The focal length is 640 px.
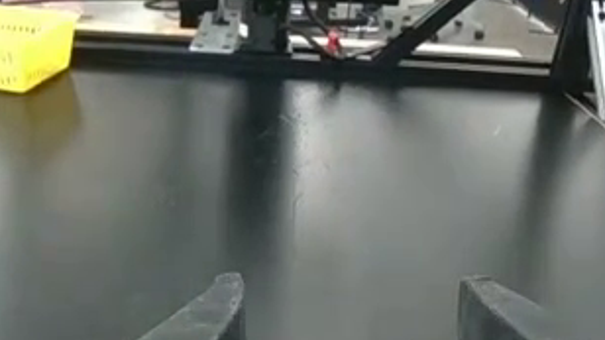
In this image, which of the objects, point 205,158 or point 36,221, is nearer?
point 36,221

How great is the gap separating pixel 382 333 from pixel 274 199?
0.509 ft

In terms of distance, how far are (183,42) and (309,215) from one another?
1.337ft

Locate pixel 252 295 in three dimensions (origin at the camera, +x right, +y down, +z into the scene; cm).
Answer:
(-2.9, 7.2, 36.4)

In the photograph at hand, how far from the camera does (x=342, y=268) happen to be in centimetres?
39.5

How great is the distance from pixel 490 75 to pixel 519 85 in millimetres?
38

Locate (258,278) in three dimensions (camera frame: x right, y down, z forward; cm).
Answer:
(-2.7, 6.5, 38.0)

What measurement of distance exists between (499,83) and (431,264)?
0.422 m

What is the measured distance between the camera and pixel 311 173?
1.669 ft

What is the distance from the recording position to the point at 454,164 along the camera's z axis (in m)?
0.543

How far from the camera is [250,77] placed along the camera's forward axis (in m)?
0.712

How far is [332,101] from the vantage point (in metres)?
0.664

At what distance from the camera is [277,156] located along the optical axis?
535 mm

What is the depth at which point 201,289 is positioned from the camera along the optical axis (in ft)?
1.196

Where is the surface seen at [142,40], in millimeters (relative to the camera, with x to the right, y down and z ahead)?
(-194, -156, 775)

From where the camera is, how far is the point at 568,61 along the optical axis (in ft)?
2.443

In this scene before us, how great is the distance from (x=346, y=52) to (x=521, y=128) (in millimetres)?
236

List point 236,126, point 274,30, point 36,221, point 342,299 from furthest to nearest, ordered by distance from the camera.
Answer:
point 274,30, point 236,126, point 36,221, point 342,299

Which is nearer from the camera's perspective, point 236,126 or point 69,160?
point 69,160

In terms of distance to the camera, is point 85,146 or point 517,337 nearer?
point 517,337

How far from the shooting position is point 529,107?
2.264 ft

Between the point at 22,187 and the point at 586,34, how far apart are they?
612 mm

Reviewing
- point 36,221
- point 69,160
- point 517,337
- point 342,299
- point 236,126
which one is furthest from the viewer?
point 236,126
